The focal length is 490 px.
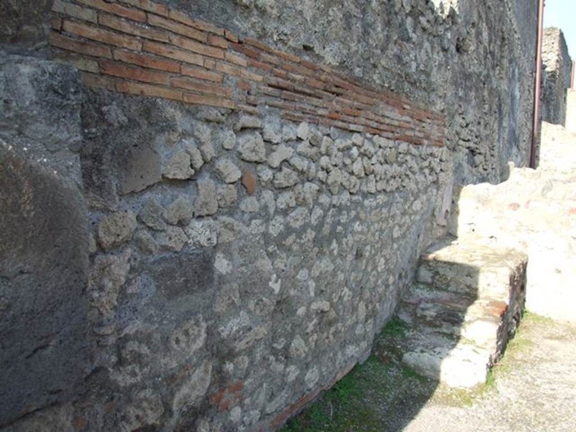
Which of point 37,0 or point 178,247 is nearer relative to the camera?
point 37,0

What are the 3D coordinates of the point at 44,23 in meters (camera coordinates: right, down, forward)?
(-0.62, -0.49, 1.26)

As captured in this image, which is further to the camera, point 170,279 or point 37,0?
point 170,279

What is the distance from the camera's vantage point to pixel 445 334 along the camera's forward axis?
3770 mm

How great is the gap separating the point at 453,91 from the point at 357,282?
2553 mm

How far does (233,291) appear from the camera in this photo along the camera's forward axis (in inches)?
85.0

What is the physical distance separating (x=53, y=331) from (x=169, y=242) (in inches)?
24.2

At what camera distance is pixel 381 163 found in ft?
11.2

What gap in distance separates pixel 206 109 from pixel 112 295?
2.56 feet

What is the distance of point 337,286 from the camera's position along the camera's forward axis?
3.00 m

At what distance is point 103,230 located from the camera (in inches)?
62.4

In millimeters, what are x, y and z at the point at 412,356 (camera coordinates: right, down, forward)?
(882, 998, 3520)

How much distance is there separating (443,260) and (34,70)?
12.5 feet

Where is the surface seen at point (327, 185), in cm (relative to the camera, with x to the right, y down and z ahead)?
(22, -17, 278)

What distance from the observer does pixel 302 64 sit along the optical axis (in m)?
2.48

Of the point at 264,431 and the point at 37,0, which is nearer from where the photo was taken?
the point at 37,0

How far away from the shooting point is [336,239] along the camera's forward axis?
9.62 ft

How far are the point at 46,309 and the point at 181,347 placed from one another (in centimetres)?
76

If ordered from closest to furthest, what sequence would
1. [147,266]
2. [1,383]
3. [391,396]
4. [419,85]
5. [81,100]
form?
[1,383] < [81,100] < [147,266] < [391,396] < [419,85]

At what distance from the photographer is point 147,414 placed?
179 centimetres

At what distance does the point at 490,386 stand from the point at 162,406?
7.90 ft

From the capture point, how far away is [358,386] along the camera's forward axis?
320 cm

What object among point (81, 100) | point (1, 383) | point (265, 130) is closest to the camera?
point (1, 383)
